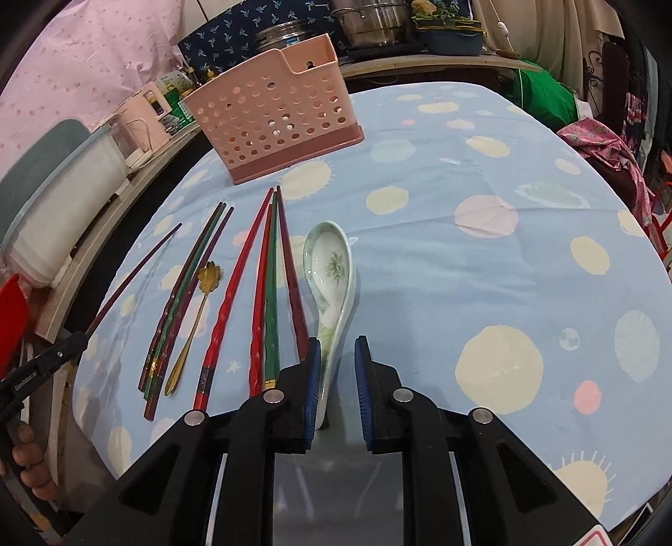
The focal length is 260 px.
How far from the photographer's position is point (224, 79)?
200 mm

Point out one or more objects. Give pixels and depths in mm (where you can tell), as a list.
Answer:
- white ceramic spoon [331, 273]
- pink perforated holder [273, 125]: 255 mm

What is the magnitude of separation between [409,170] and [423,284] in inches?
4.93

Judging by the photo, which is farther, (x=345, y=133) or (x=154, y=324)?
(x=345, y=133)

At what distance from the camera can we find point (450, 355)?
4.64 inches

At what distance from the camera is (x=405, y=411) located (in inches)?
2.45

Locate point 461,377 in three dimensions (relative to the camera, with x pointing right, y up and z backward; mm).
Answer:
(60, -46, -109)

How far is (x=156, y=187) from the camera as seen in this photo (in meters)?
0.601

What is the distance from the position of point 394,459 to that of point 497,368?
0.065 metres

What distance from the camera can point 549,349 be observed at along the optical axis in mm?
98

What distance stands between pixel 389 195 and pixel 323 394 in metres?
0.158

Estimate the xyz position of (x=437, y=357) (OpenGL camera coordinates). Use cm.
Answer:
(5.0, -3.7, -12.0)

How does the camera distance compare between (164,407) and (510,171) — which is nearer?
(164,407)

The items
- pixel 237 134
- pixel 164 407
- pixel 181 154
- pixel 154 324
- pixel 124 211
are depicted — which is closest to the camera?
pixel 164 407

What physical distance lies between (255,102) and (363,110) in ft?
0.654

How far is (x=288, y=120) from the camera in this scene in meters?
0.252

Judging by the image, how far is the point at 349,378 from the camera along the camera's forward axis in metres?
0.128

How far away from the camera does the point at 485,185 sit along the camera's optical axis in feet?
0.579
